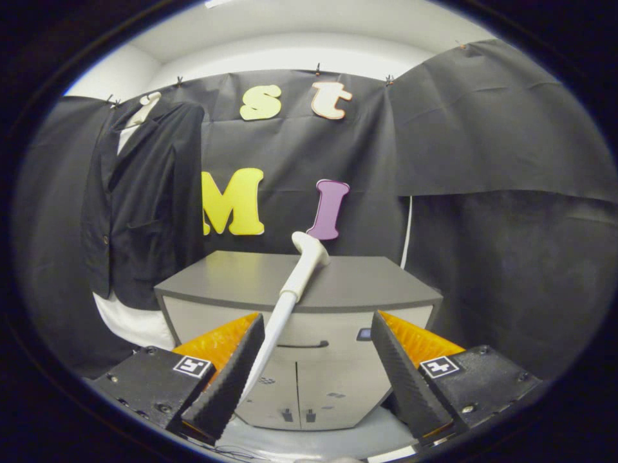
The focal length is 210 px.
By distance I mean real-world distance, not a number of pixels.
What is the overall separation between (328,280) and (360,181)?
2.125 feet

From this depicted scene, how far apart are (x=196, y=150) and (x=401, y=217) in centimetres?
81.8

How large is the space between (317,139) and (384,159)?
0.319m

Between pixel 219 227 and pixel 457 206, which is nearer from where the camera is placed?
pixel 457 206

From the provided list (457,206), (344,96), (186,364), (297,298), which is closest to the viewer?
(186,364)

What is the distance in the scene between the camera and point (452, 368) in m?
0.054

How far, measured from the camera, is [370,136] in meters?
0.862

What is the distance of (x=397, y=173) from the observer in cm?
83.2

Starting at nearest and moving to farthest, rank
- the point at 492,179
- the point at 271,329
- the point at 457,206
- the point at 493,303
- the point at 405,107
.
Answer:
the point at 271,329 < the point at 492,179 < the point at 493,303 < the point at 457,206 < the point at 405,107

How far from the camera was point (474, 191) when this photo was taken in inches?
18.36

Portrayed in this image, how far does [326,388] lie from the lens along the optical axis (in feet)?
1.106

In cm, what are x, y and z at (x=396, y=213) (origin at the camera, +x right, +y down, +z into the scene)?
(38.0, -9.5, 86.0)

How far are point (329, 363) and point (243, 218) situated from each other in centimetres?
67.5

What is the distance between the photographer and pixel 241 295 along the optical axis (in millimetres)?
316

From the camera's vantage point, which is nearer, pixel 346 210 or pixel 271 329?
pixel 271 329

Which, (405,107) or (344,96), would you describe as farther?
(344,96)

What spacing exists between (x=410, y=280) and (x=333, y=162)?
2.162ft

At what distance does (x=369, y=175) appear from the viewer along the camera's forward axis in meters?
0.898

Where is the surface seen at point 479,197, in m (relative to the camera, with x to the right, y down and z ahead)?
(0.522, -0.131, 0.488)

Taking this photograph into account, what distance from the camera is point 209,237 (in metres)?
0.810

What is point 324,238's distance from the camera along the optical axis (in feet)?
3.065

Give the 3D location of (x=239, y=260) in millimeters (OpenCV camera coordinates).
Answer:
(-175, 82, 503)

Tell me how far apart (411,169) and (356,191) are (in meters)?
0.271
